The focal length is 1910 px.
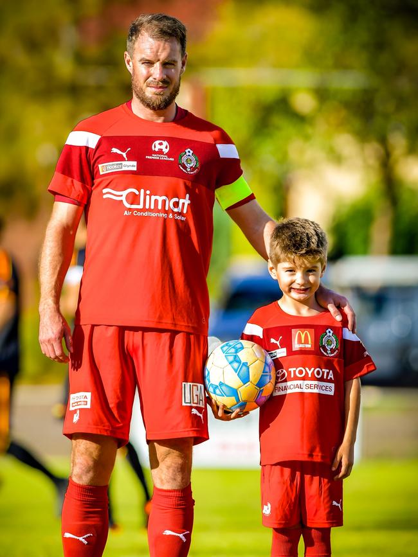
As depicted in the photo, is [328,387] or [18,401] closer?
[328,387]

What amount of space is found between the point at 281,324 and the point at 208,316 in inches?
13.5

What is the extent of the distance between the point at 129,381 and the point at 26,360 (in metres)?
40.7

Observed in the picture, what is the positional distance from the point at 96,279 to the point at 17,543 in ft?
17.8

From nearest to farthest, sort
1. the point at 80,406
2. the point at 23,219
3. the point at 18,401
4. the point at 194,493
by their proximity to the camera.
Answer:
the point at 80,406, the point at 194,493, the point at 18,401, the point at 23,219

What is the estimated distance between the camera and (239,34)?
159 ft

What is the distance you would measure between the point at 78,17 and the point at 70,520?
137 feet

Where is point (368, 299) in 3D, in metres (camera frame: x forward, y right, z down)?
(46.44, 3.89, 0.52)

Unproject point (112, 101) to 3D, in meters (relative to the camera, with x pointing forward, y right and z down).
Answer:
(45.81, -2.32, -4.26)

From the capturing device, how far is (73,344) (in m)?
8.20

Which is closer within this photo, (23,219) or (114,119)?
(114,119)

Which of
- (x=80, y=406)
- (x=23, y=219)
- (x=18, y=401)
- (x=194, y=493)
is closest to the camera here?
(x=80, y=406)

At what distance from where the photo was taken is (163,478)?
7984 millimetres

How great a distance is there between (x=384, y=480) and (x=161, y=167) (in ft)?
39.6

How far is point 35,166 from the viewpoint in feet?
157

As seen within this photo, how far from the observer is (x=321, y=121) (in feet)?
144

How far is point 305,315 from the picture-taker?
28.5 ft

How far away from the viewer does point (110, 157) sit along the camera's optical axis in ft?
26.8

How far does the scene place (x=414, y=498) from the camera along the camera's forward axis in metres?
17.6

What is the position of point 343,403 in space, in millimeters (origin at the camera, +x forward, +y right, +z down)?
(8547, 604, 562)

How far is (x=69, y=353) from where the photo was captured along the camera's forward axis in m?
8.25

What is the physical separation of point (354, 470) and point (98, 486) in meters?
13.3

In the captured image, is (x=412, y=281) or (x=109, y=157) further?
(x=412, y=281)
